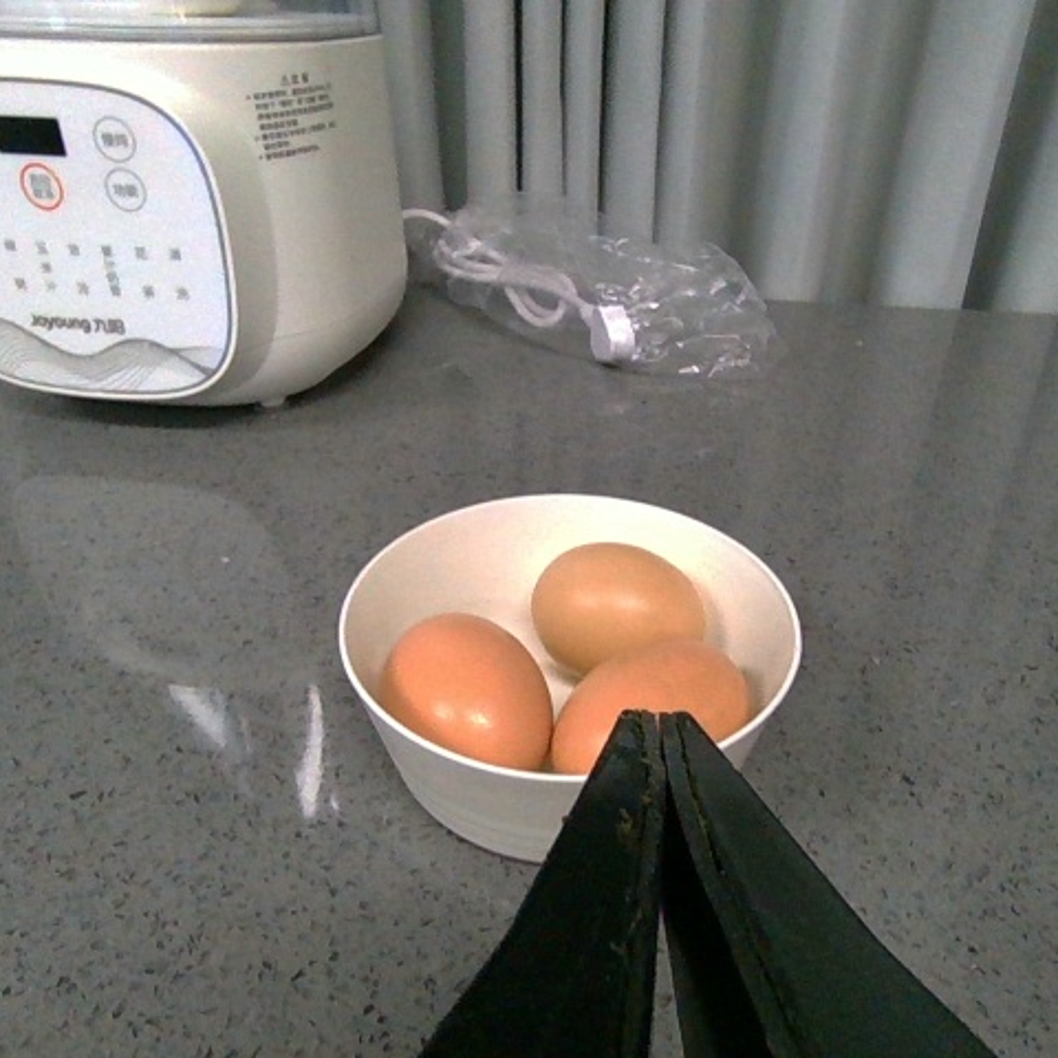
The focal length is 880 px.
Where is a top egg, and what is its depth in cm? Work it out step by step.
Position in the image: (609, 600)
Edges: (533, 623), (688, 578)
Span in pixels = √((688 − 533)² + (623 − 578)²) = 161 px
Real span ≈ 4.7 cm
Distance from the camera = focal length × real span ÷ span in pixels = 880 × 4.7 ÷ 161 = 25.7 cm
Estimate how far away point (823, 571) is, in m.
0.33
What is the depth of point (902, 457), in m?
0.42
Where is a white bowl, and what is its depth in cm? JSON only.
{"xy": [477, 560], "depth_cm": 27.1}
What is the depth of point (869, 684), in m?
0.28
